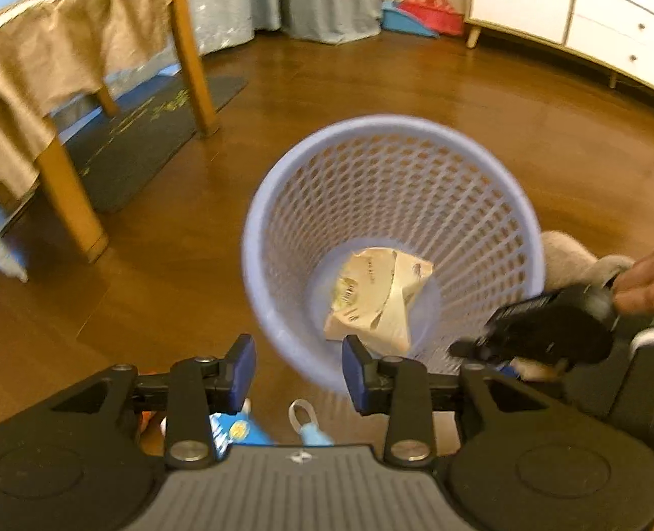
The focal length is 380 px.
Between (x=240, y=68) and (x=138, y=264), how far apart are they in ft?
2.437

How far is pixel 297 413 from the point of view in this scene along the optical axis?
1.308 feet

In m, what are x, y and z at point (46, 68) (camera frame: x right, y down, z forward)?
(-0.327, -0.231, 0.299)

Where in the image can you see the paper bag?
(376, 300)

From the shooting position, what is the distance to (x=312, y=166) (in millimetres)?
328

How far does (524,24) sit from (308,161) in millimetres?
1206

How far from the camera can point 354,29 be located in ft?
3.691

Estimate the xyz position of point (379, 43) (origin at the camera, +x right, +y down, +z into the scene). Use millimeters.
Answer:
(191, -762, 1118)

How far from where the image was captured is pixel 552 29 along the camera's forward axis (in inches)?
36.31

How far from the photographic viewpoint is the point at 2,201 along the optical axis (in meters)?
0.574

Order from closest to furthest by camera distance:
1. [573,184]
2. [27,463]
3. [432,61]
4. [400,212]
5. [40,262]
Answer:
[27,463] → [400,212] → [40,262] → [573,184] → [432,61]

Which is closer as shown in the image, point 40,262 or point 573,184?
point 40,262

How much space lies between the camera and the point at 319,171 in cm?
33.7

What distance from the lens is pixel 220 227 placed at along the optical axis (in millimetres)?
576

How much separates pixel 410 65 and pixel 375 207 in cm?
83.5

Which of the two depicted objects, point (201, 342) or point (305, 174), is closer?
point (305, 174)

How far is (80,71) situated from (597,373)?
0.553m

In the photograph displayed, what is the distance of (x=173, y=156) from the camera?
0.700 metres
